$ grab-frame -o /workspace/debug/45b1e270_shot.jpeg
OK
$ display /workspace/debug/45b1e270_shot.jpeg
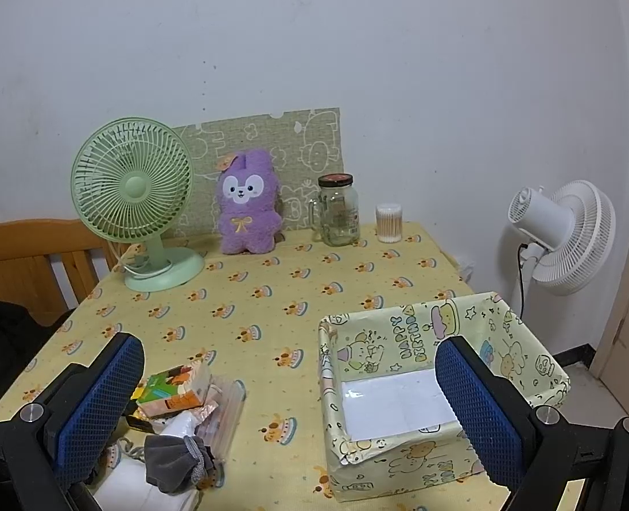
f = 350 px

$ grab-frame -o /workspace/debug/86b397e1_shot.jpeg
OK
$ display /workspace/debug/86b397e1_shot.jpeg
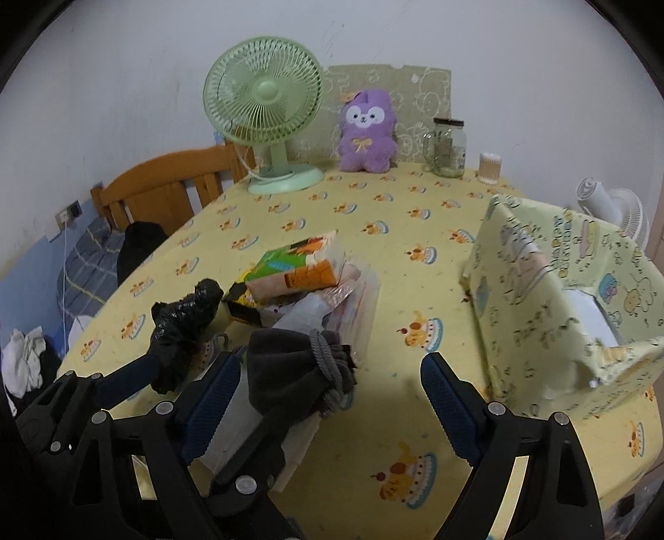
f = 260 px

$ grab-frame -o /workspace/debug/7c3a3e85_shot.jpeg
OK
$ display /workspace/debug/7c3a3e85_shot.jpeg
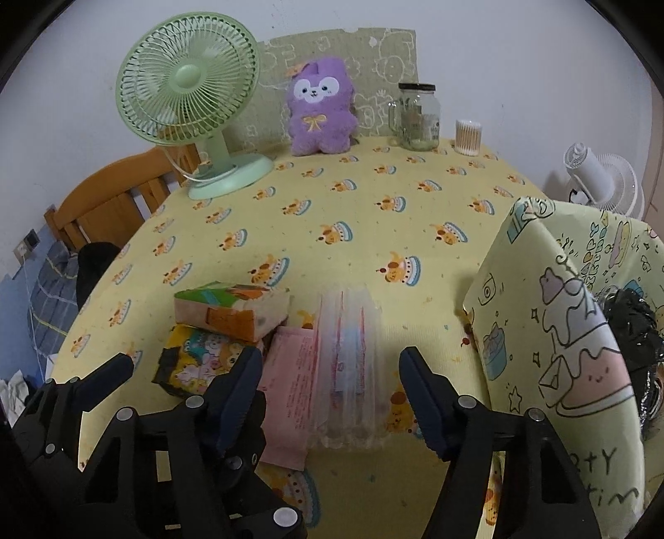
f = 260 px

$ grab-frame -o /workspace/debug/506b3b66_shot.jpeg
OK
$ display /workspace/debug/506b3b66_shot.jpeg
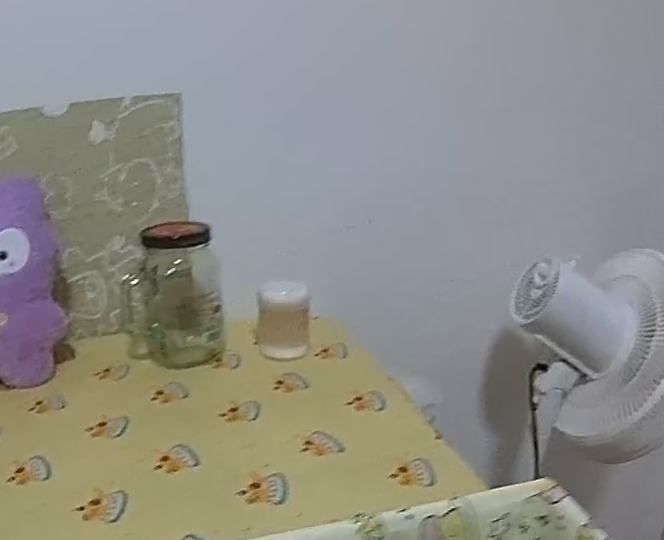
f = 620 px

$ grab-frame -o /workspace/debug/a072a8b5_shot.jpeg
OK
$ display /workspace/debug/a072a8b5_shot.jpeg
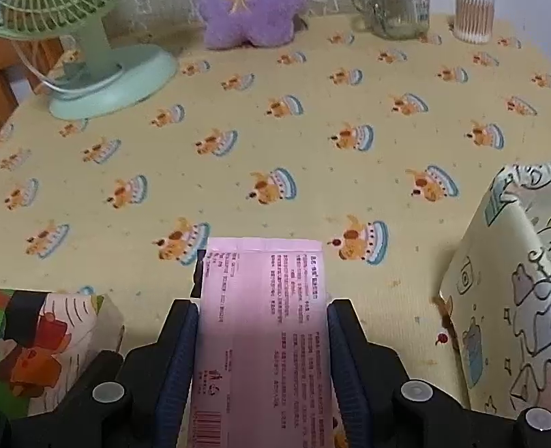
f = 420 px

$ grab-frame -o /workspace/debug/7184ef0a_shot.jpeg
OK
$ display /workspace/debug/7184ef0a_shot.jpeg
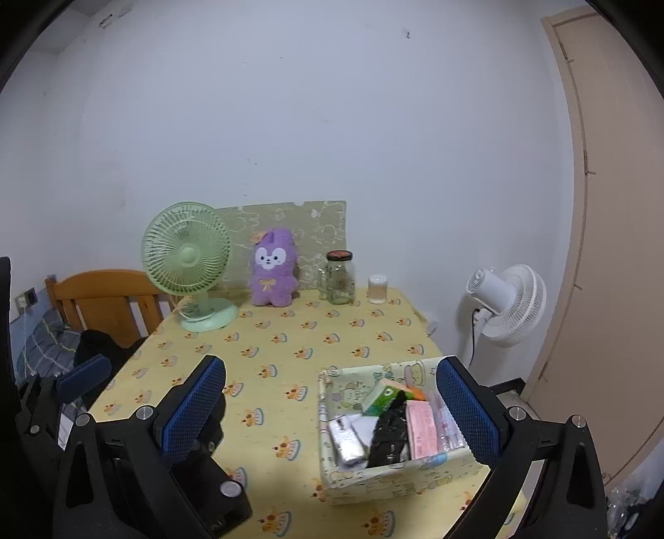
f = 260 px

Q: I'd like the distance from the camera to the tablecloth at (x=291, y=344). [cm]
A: 54.8 centimeters.
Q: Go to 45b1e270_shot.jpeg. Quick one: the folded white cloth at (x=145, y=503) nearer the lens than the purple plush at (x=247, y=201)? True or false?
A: True.
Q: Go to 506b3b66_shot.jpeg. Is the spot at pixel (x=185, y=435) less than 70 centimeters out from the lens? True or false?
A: True.
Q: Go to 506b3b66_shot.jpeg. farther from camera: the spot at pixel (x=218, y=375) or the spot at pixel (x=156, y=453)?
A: The spot at pixel (x=218, y=375).
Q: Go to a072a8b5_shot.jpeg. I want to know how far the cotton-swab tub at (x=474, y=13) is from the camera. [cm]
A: 45.2 centimeters.
